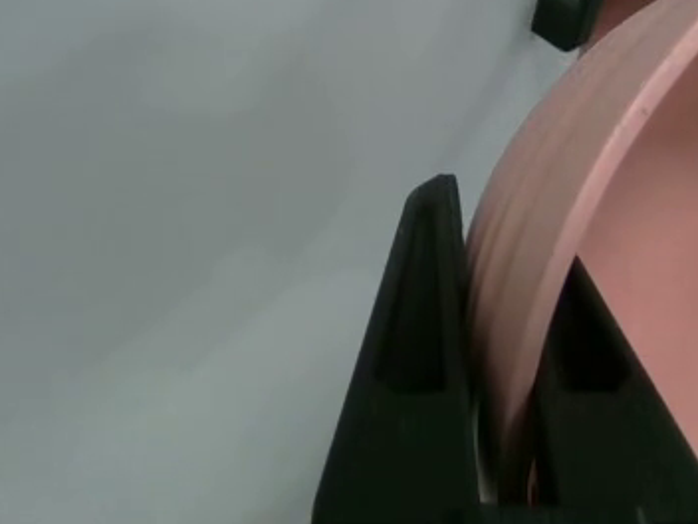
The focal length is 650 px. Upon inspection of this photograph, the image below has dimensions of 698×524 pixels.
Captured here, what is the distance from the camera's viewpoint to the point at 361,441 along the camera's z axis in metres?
0.07

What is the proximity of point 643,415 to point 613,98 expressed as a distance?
3.9 centimetres

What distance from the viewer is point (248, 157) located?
225 millimetres

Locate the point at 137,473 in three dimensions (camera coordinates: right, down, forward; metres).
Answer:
(-0.102, 0.103, 0.335)

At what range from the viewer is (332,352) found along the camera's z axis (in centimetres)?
37.3

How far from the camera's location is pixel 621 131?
0.07 metres

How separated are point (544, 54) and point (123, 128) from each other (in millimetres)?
190

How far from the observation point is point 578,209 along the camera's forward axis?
7.4 centimetres

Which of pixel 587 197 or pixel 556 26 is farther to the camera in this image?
pixel 556 26

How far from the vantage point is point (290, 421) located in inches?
16.02

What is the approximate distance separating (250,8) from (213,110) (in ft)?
0.11

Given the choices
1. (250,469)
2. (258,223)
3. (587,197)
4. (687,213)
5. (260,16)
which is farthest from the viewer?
(250,469)

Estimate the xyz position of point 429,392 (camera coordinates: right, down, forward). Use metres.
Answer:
(0.010, 0.016, 0.082)

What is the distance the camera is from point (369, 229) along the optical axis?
0.995 ft

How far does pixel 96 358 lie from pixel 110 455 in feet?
0.25

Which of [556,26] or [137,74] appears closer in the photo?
[137,74]

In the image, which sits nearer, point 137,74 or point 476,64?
point 137,74

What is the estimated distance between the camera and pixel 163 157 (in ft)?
0.67

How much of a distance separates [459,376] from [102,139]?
144 mm

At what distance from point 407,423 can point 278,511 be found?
1.558 feet

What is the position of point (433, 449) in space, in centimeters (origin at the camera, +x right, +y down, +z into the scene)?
(1.0, 2.1, 7.3)

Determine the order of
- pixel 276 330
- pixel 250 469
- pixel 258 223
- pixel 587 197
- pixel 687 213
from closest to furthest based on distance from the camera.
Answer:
pixel 587 197
pixel 687 213
pixel 258 223
pixel 276 330
pixel 250 469

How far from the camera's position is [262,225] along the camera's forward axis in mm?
256
